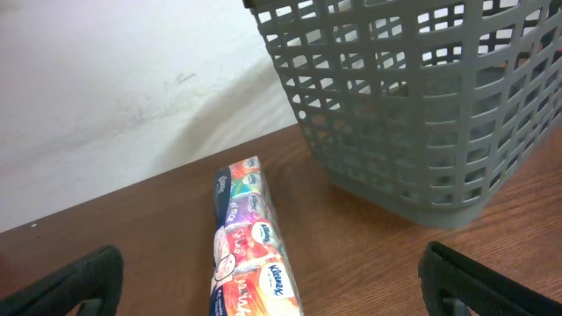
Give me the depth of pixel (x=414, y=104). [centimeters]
Roughly 21.1 centimeters.
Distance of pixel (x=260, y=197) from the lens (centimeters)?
Roughly 34.4 centimeters.
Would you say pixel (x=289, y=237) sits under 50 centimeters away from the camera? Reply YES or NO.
YES.
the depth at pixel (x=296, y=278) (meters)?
Roughly 0.297 meters.
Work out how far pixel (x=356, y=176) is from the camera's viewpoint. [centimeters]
Roughly 33.6 centimeters.
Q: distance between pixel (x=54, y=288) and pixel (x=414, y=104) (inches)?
Roughly 8.7 inches.
